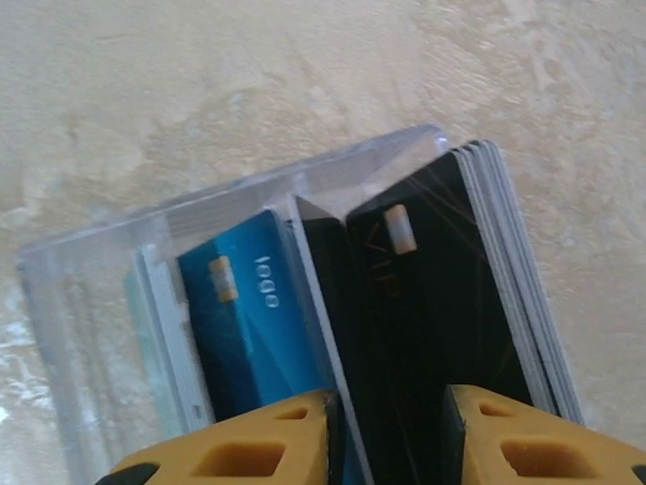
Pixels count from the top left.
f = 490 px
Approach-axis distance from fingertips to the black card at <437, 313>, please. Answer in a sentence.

Only counting the approach direction, the black card at <437, 313> is forward of the fingertip plane by 1.4 centimeters.

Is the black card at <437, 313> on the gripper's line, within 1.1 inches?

Yes

